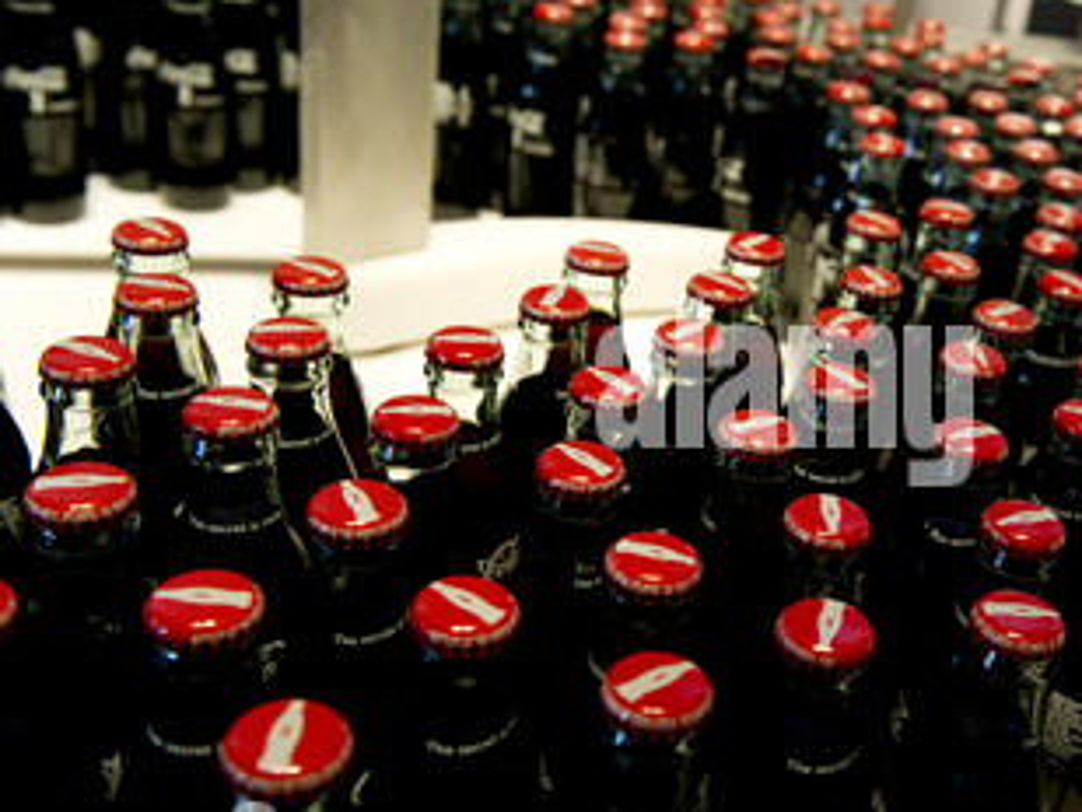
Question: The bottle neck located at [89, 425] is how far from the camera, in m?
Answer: 0.540 m.

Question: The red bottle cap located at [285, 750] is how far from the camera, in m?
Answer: 0.415 m.

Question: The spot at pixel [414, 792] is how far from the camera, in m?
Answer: 0.467 m.

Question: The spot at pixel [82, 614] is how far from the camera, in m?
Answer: 0.483 m.

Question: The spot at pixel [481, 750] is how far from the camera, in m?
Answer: 0.469 m.

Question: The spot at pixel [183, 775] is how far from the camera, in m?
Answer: 0.451 m.

